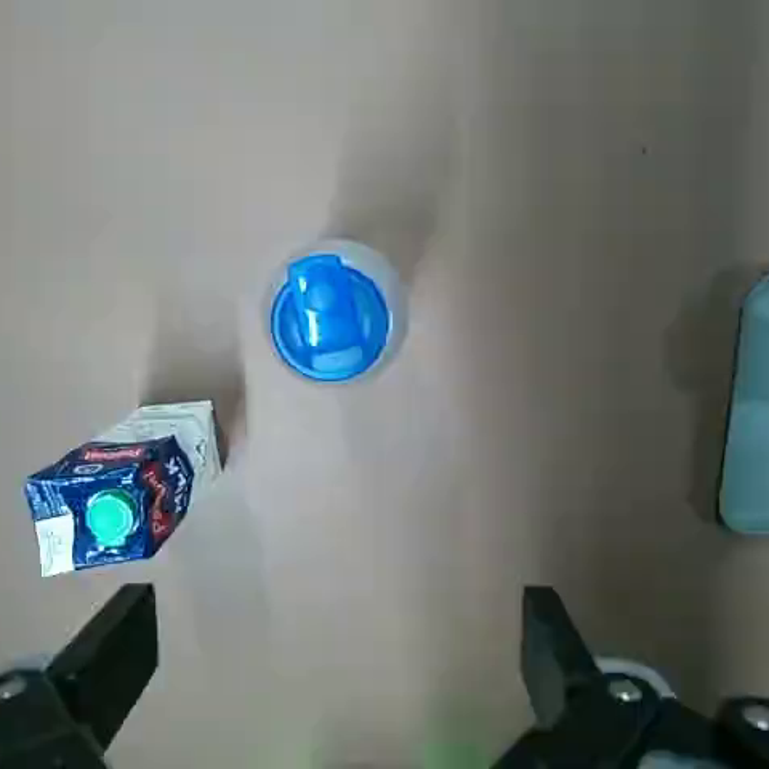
> What left-right shift would put the TCP in line with the milk at (117, 507), in millimetres? Tell me briefly.
163 millimeters to the left, more or less.
> How far forward must the end effector still travel before its fingertips come level with the milk at (117, 507), in millimetres? Tell me briefly.
237 millimeters more.
